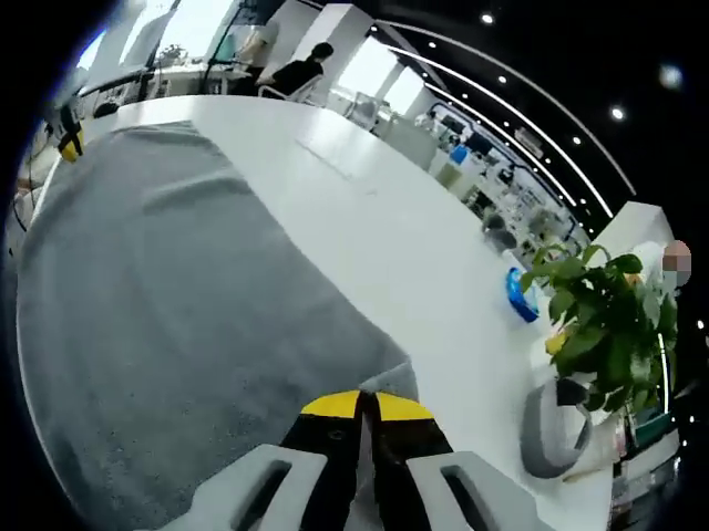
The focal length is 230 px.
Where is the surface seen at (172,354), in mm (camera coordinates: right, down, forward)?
(-130, 50, 115)

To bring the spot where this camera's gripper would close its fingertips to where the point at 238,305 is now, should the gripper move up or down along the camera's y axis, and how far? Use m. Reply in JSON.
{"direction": "up", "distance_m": 0.036}

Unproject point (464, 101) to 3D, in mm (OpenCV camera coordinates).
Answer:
(2607, -4637, 4266)

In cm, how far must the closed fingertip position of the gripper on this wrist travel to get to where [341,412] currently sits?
4.7

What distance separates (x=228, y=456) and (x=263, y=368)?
0.228ft

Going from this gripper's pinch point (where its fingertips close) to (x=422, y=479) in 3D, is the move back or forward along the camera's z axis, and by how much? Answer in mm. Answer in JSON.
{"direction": "back", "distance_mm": 81}

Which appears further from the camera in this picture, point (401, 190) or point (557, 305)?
point (401, 190)

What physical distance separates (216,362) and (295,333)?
0.221 feet

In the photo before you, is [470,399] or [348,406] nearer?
[348,406]

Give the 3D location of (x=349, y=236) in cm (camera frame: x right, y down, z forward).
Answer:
(-1.7, -5.9, 29.9)

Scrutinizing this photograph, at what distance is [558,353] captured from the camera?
9.88 inches

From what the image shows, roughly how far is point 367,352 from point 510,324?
1.112ft

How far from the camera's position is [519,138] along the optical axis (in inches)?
149.75

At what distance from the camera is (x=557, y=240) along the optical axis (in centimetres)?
202.2

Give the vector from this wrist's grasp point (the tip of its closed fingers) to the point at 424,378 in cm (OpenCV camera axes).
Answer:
(5.0, 4.0, 8.4)

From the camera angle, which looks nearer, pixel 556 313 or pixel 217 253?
pixel 217 253

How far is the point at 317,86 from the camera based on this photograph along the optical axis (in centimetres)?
230.7

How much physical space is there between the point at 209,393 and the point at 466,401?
0.804 feet

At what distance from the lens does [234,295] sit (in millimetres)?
170

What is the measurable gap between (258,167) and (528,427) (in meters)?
0.546

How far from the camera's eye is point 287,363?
160 mm

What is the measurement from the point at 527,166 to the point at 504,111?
56.73 inches

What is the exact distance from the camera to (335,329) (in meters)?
0.200

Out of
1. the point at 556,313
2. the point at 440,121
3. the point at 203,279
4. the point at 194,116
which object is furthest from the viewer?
the point at 440,121

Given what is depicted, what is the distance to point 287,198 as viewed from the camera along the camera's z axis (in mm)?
287

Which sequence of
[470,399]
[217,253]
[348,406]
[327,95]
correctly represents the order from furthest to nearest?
[327,95]
[470,399]
[217,253]
[348,406]

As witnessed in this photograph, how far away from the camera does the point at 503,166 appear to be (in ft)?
13.561
